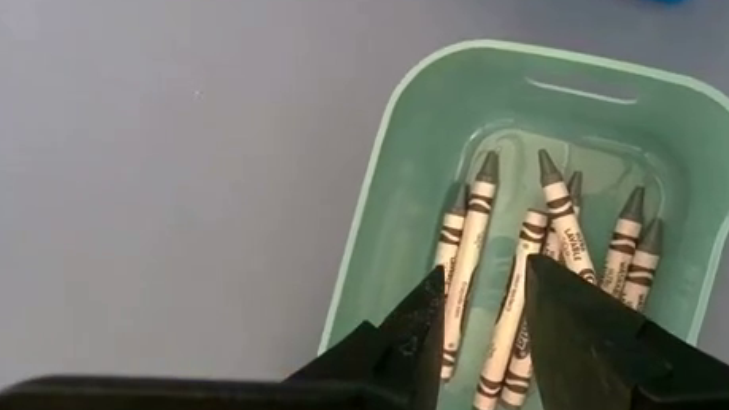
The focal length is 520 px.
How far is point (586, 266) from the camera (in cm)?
17.8
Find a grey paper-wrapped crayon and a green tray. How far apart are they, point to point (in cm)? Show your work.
Grey paper-wrapped crayon: at (485, 185), depth ≈ 19.3 cm
Green tray: at (632, 123), depth ≈ 16.5 cm
Gap across the image ≈ 4.8 cm
Depth gap = 19.3 - 16.5 = 2.8 cm
Straight-line distance = √(gap across the image² + depth gap²) = √(4.8² + 2.8²) = 5.6 cm
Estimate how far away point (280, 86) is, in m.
0.233
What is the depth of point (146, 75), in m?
0.254
